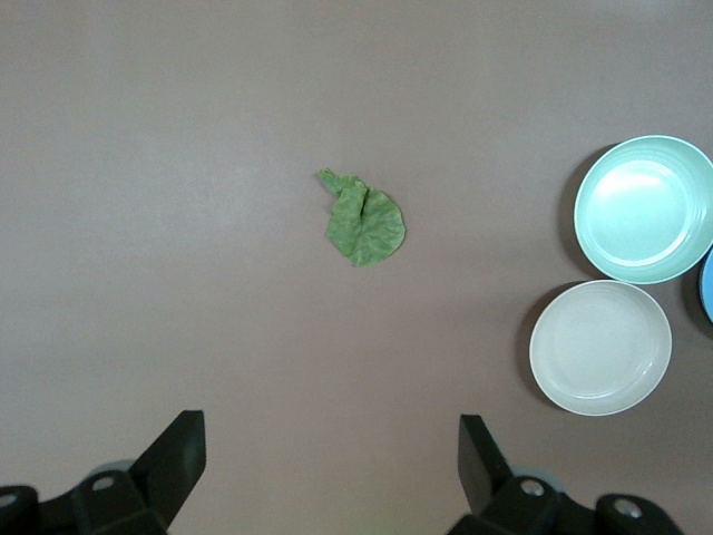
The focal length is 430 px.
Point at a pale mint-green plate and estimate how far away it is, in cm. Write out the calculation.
Pixel: (644, 197)
Endpoints: (643, 137), (643, 283)
Size in the image = 283 − 137 = 146 px
Physical size ≈ 19.7 cm
Distance = focal length × physical size / size in the image = 430 × 19.7 / 146 = 58.0 cm
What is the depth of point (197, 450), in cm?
14.7
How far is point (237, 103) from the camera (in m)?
0.589
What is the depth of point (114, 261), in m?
0.619
